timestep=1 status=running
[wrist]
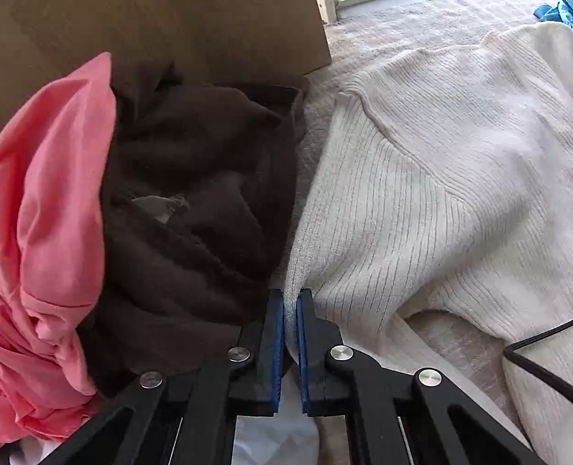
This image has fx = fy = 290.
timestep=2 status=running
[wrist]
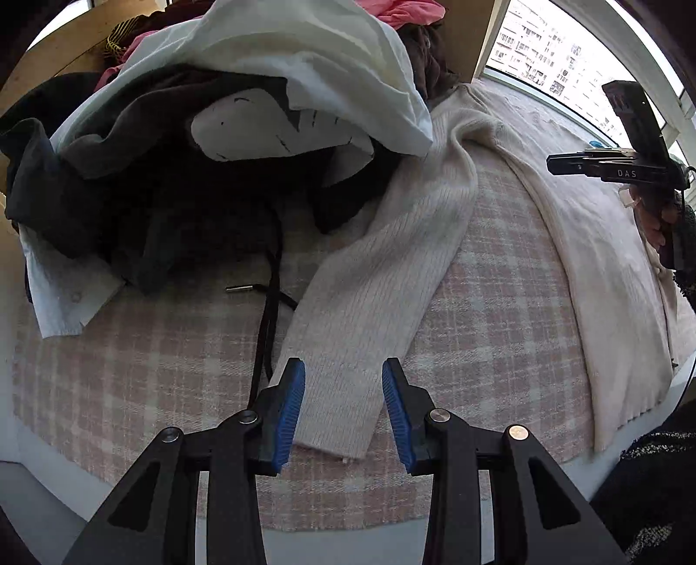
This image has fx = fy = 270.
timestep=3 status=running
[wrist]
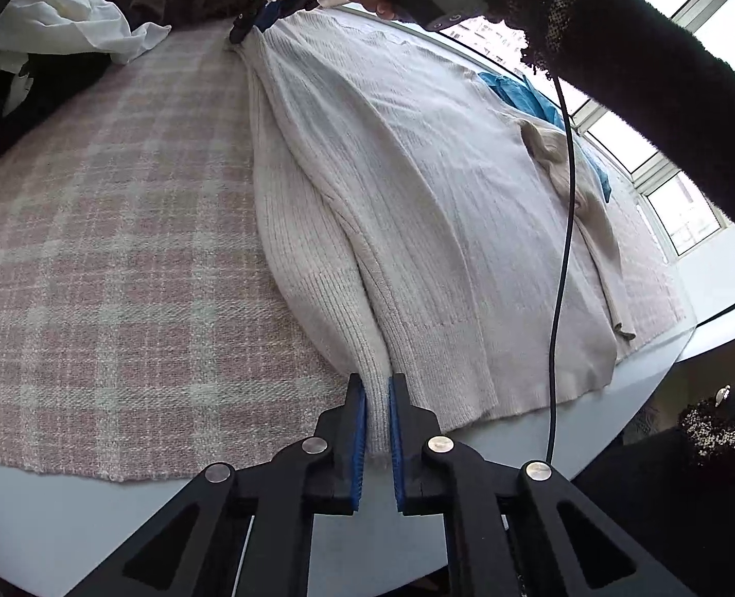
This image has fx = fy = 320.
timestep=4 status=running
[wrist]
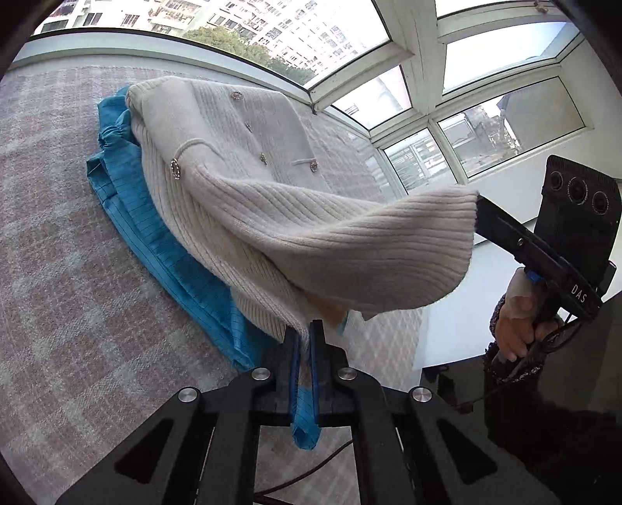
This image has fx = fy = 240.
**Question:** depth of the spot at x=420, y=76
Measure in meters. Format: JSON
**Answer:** {"value_m": 0.529}

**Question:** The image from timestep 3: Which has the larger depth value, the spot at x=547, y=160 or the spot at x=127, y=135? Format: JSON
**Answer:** {"value": "spot at x=547, y=160"}

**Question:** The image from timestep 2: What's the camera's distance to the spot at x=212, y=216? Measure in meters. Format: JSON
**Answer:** {"value_m": 0.142}

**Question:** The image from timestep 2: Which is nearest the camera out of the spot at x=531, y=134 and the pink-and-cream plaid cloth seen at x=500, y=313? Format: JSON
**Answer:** {"value": "pink-and-cream plaid cloth seen at x=500, y=313"}

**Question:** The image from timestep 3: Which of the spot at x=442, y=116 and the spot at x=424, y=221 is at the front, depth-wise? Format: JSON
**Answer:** {"value": "spot at x=424, y=221"}

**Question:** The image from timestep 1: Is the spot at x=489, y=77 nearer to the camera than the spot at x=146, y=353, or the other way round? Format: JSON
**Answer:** {"value": "spot at x=146, y=353"}

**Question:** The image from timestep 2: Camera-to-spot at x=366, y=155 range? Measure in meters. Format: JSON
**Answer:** {"value_m": 0.154}

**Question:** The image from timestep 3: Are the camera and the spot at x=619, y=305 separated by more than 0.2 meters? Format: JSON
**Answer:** {"value": true}

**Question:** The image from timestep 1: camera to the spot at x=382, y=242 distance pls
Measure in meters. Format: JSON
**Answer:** {"value_m": 0.118}

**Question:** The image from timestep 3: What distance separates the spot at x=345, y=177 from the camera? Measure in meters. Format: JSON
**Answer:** {"value_m": 0.167}

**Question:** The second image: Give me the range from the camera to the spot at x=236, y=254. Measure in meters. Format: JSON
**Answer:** {"value_m": 0.174}

